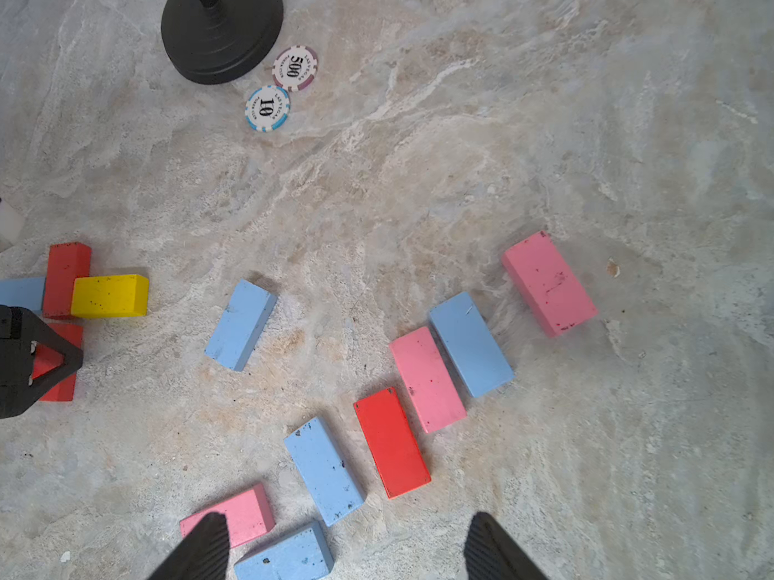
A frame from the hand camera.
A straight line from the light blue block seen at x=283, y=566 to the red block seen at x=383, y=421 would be 11 cm long.
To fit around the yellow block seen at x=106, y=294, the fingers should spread 3 cm.
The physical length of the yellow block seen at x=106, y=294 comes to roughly 7 cm.
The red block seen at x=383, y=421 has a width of 3 cm.
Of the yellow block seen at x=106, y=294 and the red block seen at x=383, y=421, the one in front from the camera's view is the red block.
